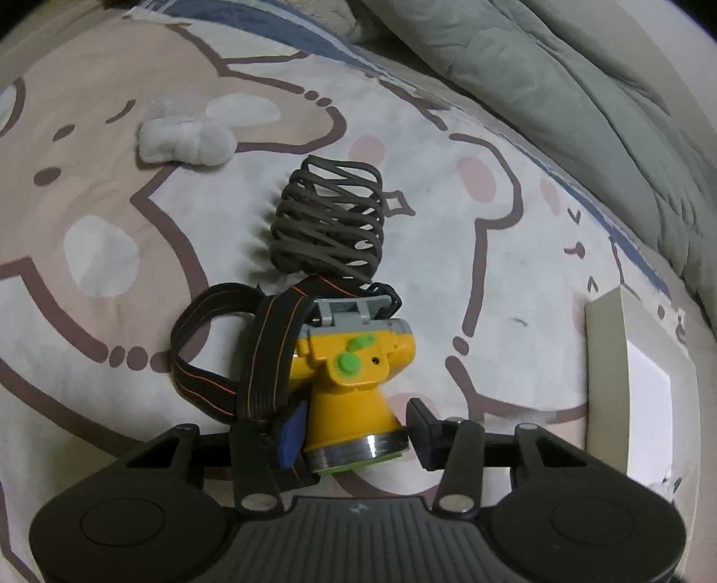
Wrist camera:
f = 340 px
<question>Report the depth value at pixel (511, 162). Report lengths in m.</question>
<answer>0.289 m.</answer>
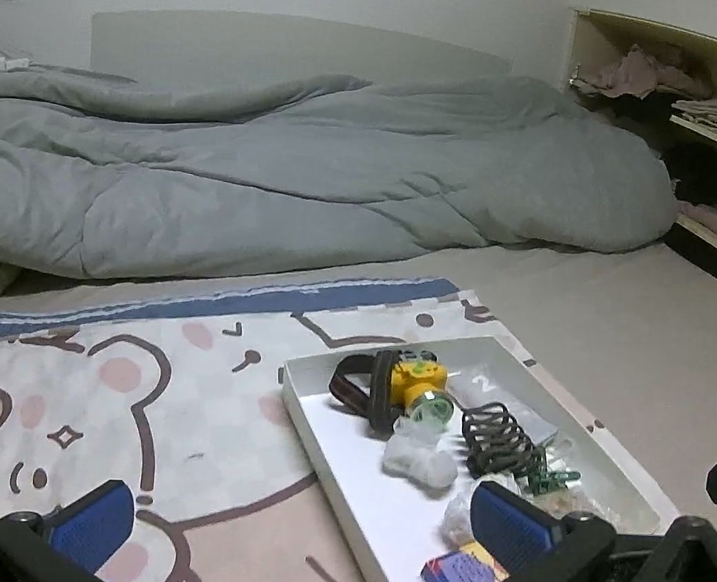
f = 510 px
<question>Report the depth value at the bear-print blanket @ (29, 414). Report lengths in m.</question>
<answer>0.430 m.</answer>
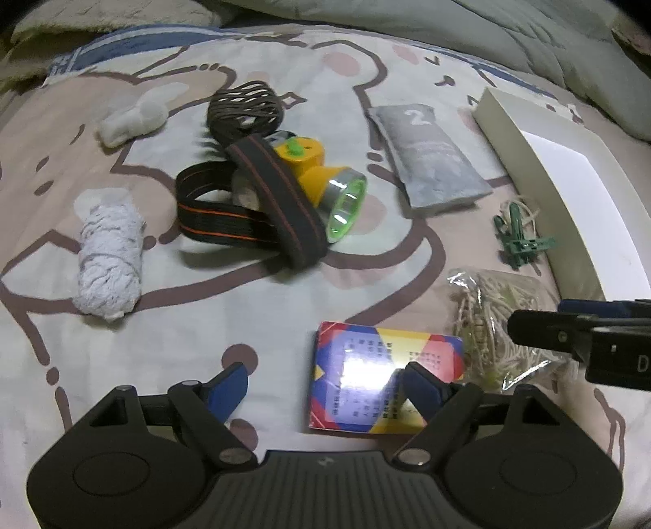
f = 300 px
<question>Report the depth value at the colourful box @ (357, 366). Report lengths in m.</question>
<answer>0.153 m.</answer>
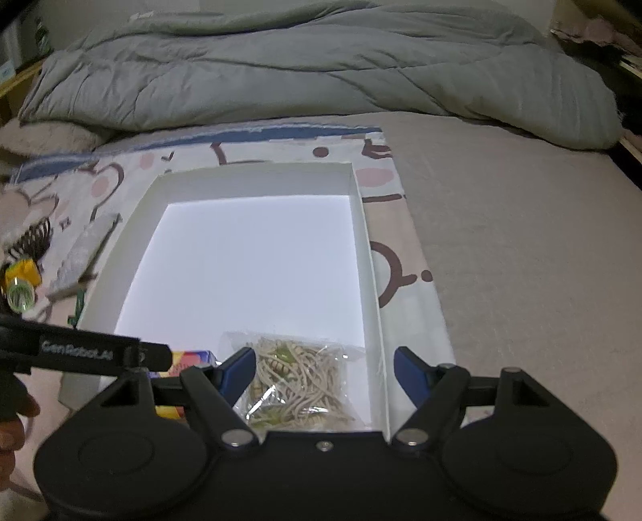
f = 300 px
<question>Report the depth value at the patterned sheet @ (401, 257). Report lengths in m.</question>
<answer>0.299 m.</answer>
